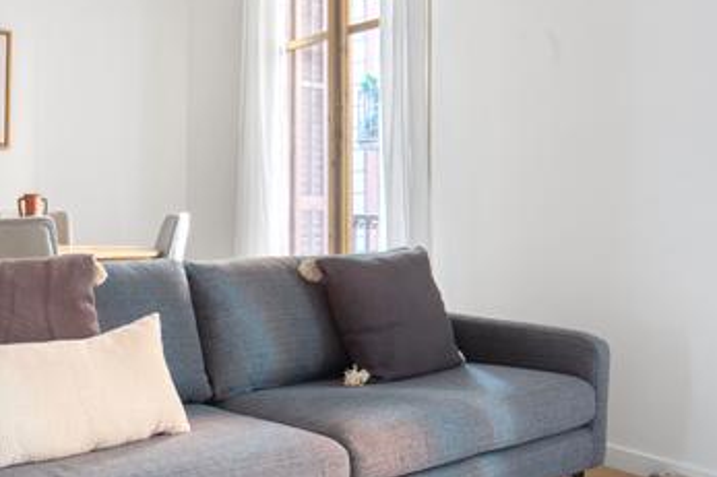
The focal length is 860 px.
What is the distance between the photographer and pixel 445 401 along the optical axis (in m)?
2.35

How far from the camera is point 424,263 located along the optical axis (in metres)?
2.93

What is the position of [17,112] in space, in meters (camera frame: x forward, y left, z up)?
(4.82, 2.01, 0.74)

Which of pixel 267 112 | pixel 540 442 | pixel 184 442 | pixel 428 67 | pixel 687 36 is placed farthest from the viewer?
pixel 267 112

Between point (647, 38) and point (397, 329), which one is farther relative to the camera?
point (647, 38)

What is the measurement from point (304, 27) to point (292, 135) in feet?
2.00

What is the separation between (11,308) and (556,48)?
2.41m

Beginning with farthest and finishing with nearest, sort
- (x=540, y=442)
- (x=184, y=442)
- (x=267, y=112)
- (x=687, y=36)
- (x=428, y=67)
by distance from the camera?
(x=267, y=112) > (x=428, y=67) > (x=687, y=36) > (x=540, y=442) > (x=184, y=442)

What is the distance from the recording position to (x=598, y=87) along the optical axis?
3.38 meters

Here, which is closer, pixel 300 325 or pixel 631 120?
pixel 300 325

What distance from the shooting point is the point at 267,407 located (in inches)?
90.8

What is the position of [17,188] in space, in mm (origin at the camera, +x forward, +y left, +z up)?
(4845, 2013, 291)

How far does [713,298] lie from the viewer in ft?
10.2

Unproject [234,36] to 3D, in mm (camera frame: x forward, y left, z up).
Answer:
(5178, 764, 1245)

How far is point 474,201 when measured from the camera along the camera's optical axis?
380 cm

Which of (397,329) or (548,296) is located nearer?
(397,329)

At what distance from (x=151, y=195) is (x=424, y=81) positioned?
2295 millimetres

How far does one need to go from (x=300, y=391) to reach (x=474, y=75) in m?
1.85

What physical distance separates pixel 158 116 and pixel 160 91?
165mm

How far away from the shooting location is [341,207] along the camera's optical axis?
4.56 metres

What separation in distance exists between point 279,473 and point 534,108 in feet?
7.09

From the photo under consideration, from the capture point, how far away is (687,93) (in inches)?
124

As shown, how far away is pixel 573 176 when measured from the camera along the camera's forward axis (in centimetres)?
347
